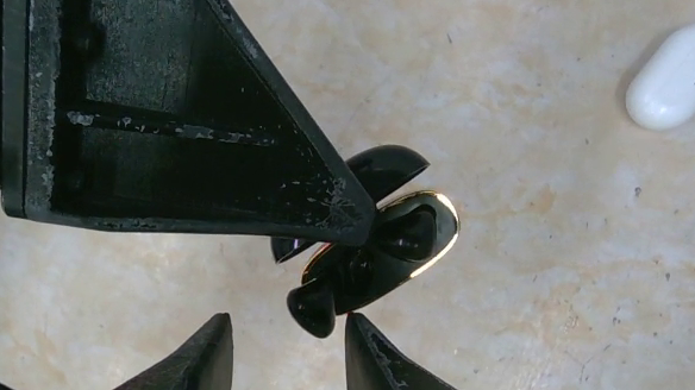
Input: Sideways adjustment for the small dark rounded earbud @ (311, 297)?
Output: 7 mm to the right
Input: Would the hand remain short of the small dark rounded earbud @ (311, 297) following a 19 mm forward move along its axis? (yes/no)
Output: no
